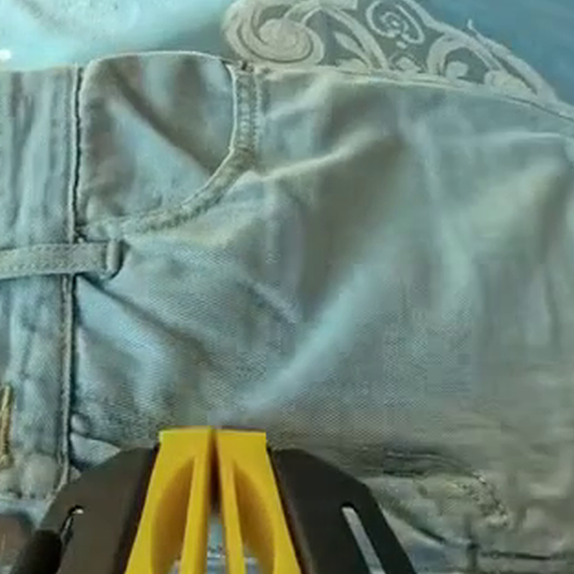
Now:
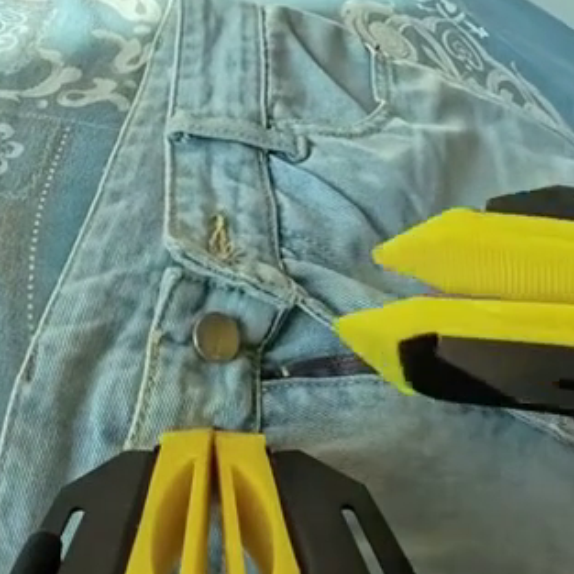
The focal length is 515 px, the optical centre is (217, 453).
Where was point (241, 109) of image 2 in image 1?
[43, 225]
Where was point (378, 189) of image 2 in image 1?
[204, 295]
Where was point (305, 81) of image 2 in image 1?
[134, 154]
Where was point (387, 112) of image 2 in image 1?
[235, 167]
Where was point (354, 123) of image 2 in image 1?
[187, 199]
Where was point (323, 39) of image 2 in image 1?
[166, 83]
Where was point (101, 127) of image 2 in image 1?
out of view
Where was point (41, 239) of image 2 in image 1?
out of view
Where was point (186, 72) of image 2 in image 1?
out of view
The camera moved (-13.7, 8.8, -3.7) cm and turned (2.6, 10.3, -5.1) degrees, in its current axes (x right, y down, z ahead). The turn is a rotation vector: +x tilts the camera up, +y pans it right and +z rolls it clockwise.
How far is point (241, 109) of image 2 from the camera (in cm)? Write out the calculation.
In image 1: (43, 225)
Lens distortion: too large to triangulate
Estimated depth ≈ 26.7 cm
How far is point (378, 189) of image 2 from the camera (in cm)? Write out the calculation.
In image 1: (204, 295)
Lens distortion: too large to triangulate
Estimated depth ≈ 27.3 cm
